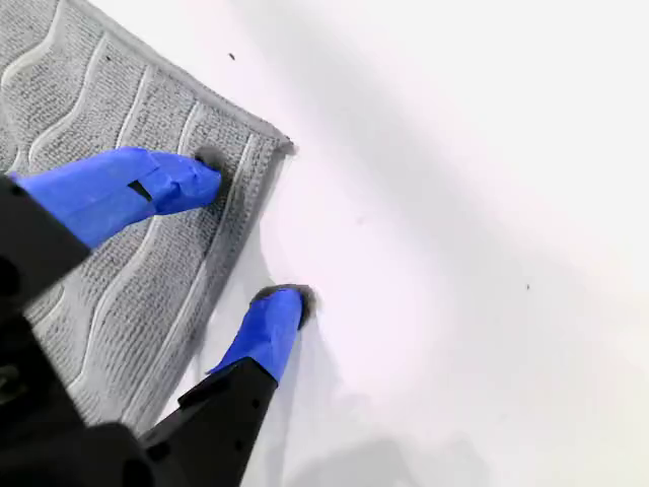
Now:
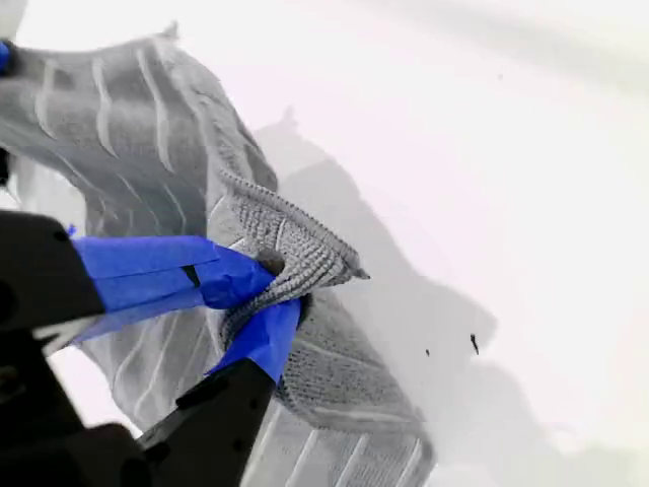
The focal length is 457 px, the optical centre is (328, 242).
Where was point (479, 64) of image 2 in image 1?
out of view
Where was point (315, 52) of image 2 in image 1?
out of view
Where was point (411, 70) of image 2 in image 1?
out of view
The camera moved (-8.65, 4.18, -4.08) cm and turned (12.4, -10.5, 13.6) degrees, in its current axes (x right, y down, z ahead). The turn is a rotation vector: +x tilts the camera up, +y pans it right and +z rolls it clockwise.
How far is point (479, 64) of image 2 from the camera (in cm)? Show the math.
Same point in image 1: out of view, so can't triangulate
Depth ≈ 20.4 cm
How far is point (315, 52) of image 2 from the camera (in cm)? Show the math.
Same point in image 1: out of view, so can't triangulate
Depth ≈ 25.3 cm
